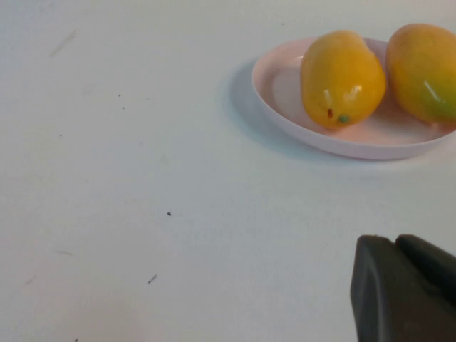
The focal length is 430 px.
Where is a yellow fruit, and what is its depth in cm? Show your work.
Pixel: (343, 75)
Edge pixels: (301, 91), (381, 65)
Size in pixels = √((381 − 301)² + (91 − 65)²) = 84 px
Physical size ≈ 6.3 cm
Distance from the camera = focal length × physical size ÷ size in pixels = 430 × 6.3 ÷ 84 = 32.2 cm
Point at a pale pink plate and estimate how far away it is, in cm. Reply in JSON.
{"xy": [392, 135], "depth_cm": 34.8}
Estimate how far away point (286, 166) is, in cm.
32.0
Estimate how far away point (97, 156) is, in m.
0.325
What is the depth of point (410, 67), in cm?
34.1
